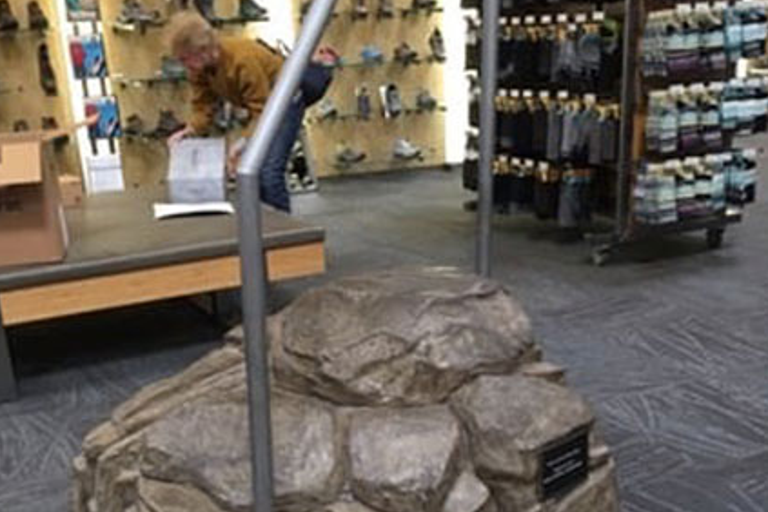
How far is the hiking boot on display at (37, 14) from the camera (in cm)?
630.5
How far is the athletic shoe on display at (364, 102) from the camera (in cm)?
770.9
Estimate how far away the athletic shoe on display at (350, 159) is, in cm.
780.5
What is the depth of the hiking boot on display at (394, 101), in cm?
776.6
